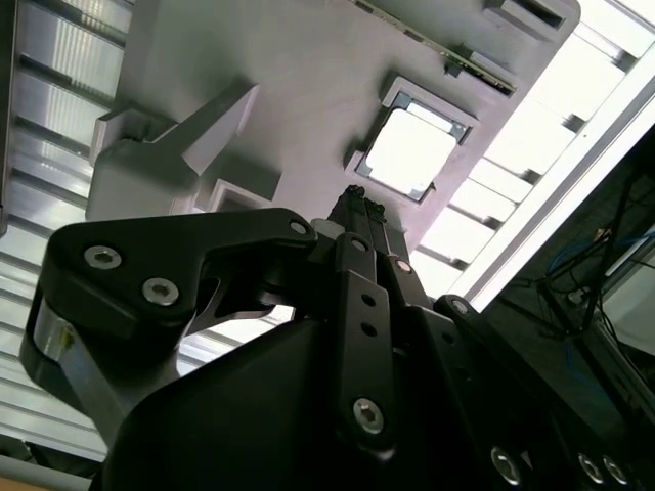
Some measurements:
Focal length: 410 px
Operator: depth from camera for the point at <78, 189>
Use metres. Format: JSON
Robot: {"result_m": 0.285}
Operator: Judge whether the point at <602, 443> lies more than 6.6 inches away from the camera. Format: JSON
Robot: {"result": false}
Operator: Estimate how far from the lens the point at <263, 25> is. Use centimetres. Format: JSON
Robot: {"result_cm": 22.1}
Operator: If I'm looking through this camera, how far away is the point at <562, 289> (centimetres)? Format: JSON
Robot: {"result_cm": 127.2}
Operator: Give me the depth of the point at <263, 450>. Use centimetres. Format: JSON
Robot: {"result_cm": 5.8}
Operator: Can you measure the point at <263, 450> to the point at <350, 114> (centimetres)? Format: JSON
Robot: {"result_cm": 21.6}
